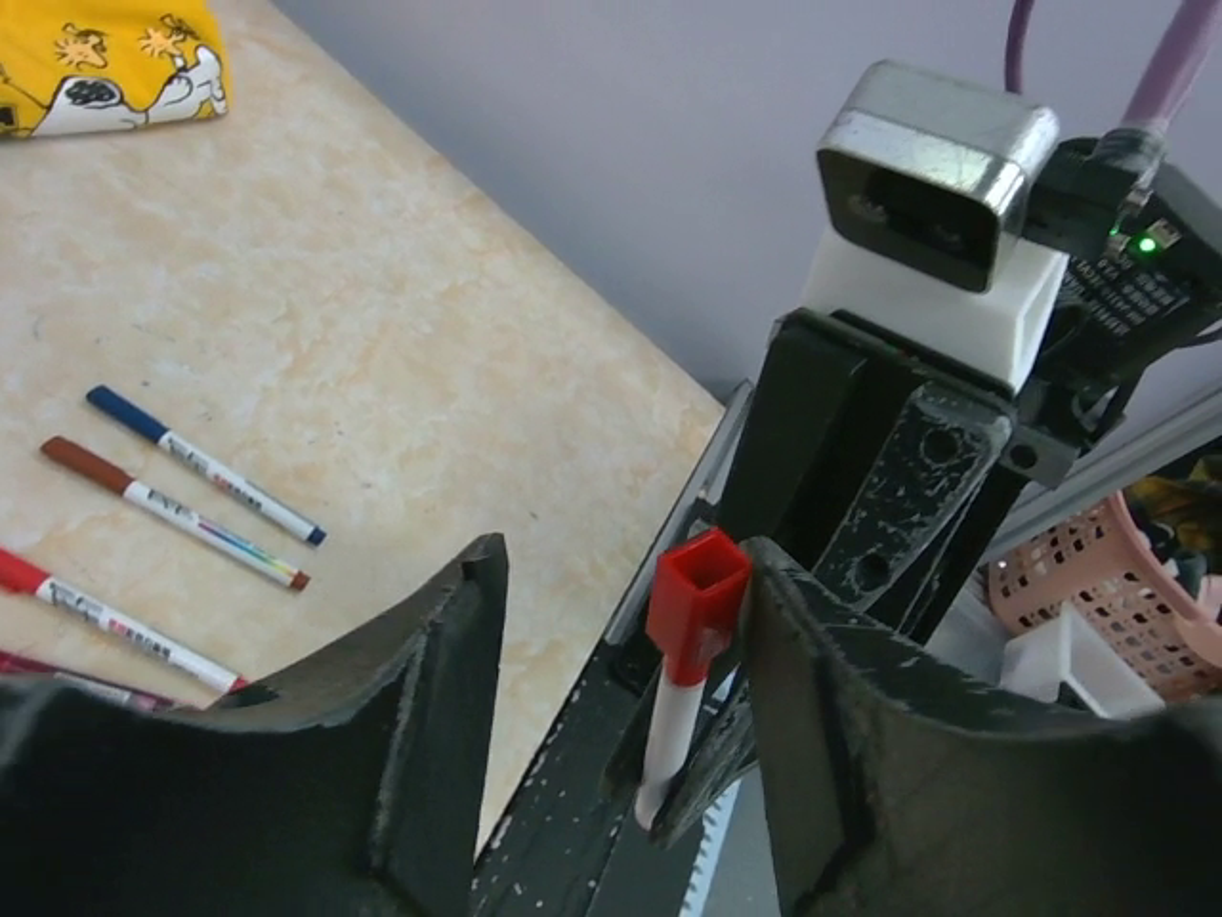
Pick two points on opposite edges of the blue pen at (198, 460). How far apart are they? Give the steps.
Actual size ≈ 14.2 cm
Edges: (91, 390), (321, 541)
Size in the image = √((321 − 91)² + (541 − 390)²) = 275 px
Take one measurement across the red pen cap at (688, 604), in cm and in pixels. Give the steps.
Actual size ≈ 1.5 cm
Edges: (652, 594), (735, 617)
Size in the image = √((735 − 652)² + (617 − 594)²) = 86 px
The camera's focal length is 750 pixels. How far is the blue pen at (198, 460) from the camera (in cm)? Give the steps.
Distance from the camera = focal length × actual size / size in the image = 750 × 14.2 / 275 = 38.7 cm
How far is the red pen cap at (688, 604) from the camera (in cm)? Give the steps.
Distance from the camera = focal length × actual size / size in the image = 750 × 1.5 / 86 = 13.1 cm
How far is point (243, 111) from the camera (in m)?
0.59
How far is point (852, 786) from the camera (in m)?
0.07
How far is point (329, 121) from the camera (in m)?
0.65
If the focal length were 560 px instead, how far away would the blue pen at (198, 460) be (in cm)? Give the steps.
Distance from the camera = focal length × actual size / size in the image = 560 × 14.2 / 275 = 28.9 cm
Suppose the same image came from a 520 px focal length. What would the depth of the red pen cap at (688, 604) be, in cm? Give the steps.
Distance from the camera = focal length × actual size / size in the image = 520 × 1.5 / 86 = 9.1 cm
